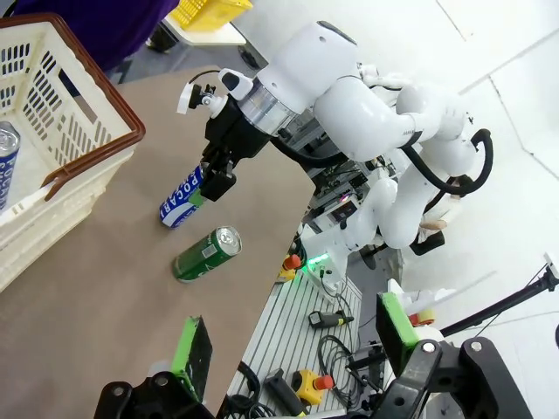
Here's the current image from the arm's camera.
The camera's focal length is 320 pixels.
Q1. What's the depth to the spot at pixel <320, 152>?
A1. The camera is 92.2 in from the spot at pixel <320, 152>.

Q2. Camera-wise, the spot at pixel <82, 384> or the spot at pixel <233, 153>, which is closer?
A2. The spot at pixel <82, 384>, I think.

Q3. Between the spot at pixel <157, 246> and the spot at pixel <410, 63>, which is at greater depth?
A3. the spot at pixel <410, 63>

Q4. How big is the depth gap between the spot at pixel <481, 56> and the spot at pixel <162, 191>?
A4. 86.2 in behind.

Q5. How far off is the spot at pixel <157, 246> from the spot at pixel <320, 152>?
A5. About 79.0 in apart.

